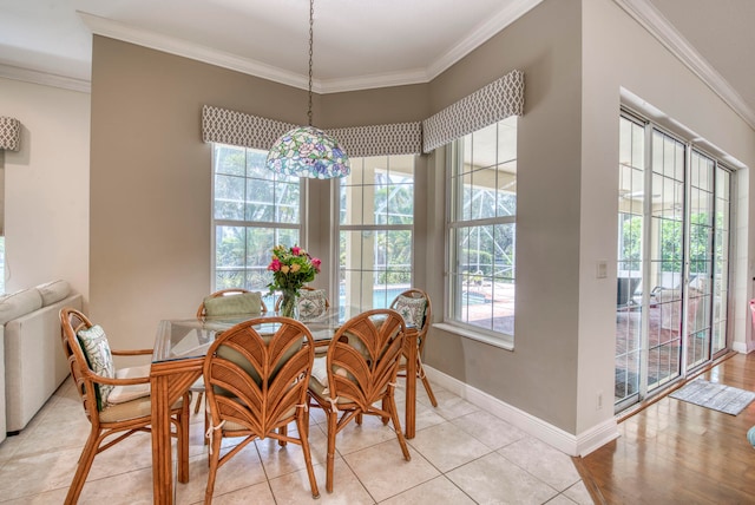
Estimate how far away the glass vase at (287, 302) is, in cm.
221.2
